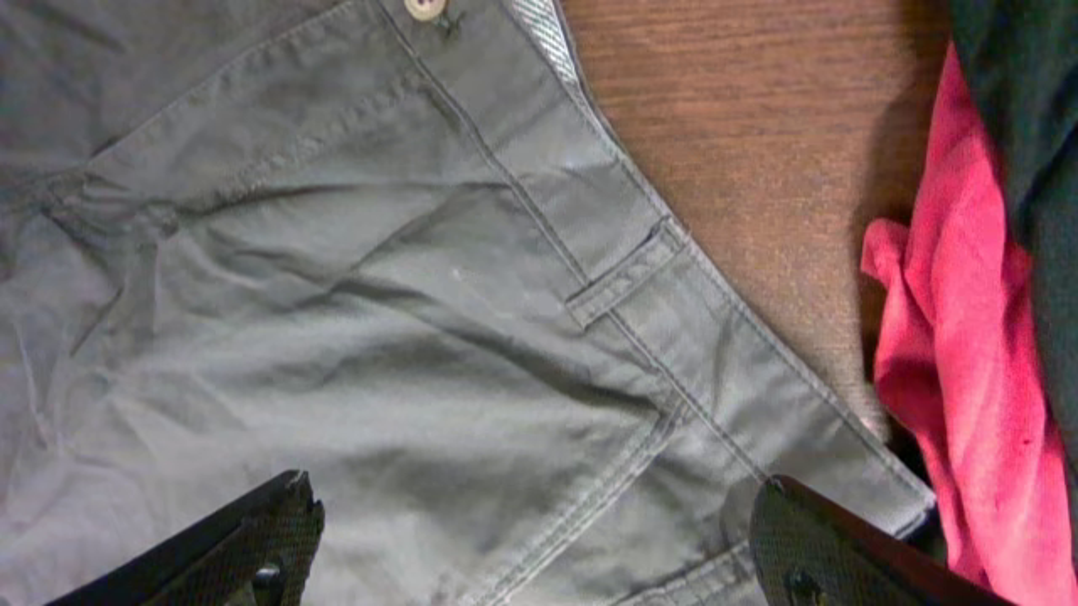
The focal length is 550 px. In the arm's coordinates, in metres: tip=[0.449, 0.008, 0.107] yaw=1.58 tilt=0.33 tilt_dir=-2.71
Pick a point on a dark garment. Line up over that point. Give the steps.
Dark garment: at (1016, 36)
Where the gripper would land: (577, 355)
Gap right in the image: about 0.121 m
Gap up in the image: about 0.101 m
Image right, in the arm's axes = (cos(yaw), sin(yaw)) = (cos(1.58), sin(1.58)) = (-0.009, 1.000)
Image up, in the arm's axes = (-sin(yaw), cos(yaw)) = (-1.000, -0.009)
Move = gap right * image right + gap up * image up = 0.121 * (-0.009, 1.000) + 0.101 * (-1.000, -0.009) = (-0.102, 0.120) m
Target = tip + move = (0.449, 0.008) + (-0.102, 0.120) = (0.347, 0.128) m
Length of the move = sqrt((-0.102)^2 + 0.120^2) = 0.157 m
Lined up before moving (within 0.02 m)? 0.157 >= 0.02, so no
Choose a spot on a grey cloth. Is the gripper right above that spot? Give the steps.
Grey cloth: at (361, 280)
Where the gripper would land: (577, 355)
Gap right in the image: about -0.087 m
Gap up in the image: about 0.027 m
Image right, in the arm's axes = (cos(yaw), sin(yaw)) = (cos(1.58), sin(1.58)) = (-0.009, 1.000)
Image up, in the arm's axes = (-sin(yaw), cos(yaw)) = (-1.000, -0.009)
Move = gap right * image right + gap up * image up = -0.087 * (-0.009, 1.000) + 0.027 * (-1.000, -0.009) = (-0.026, -0.087) m
Target = tip + move = (0.449, 0.008) + (-0.026, -0.087) = (0.423, -0.079) m
Length of the move = sqrt((-0.026)^2 + (-0.087)^2) = 0.091 m
Lined up (within 0.02 m)? 0.091 >= 0.02, so no
